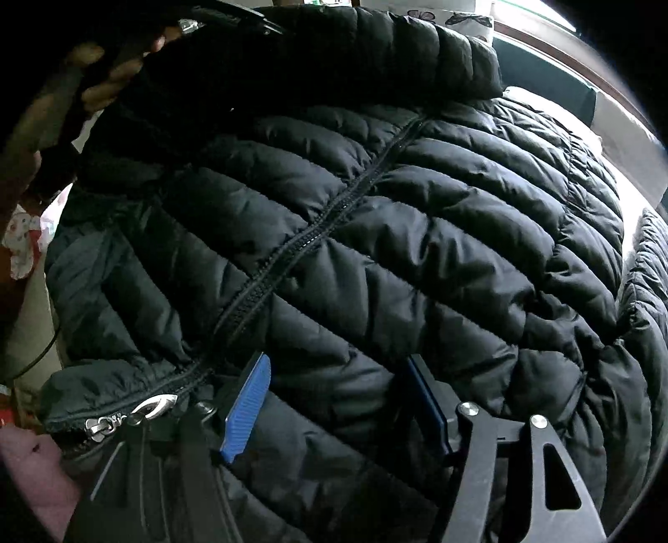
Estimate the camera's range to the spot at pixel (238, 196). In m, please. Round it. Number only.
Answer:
0.16
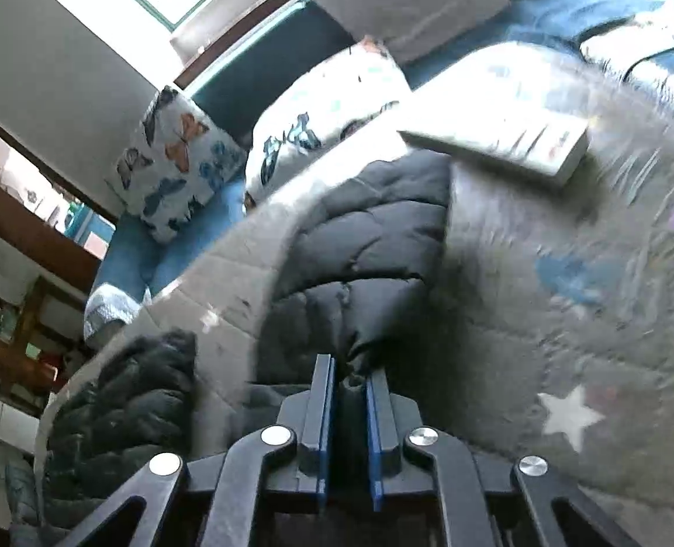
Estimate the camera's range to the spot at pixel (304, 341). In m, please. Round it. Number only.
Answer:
0.13
